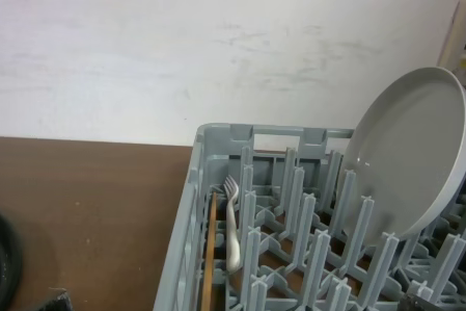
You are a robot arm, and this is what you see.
lateral move to align with the white fork located at (230, 186): left by 0.6 centimeters
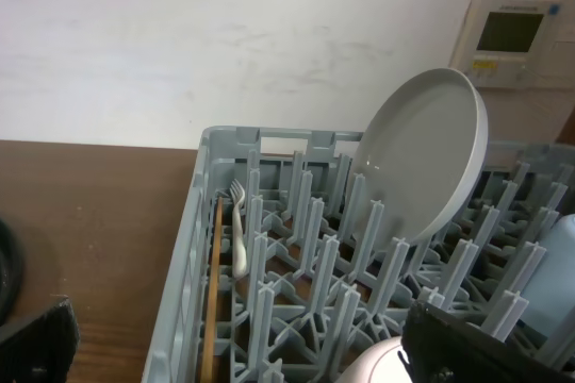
lateral move to align with the white fork located at (236, 187): left by 0.6 centimeters
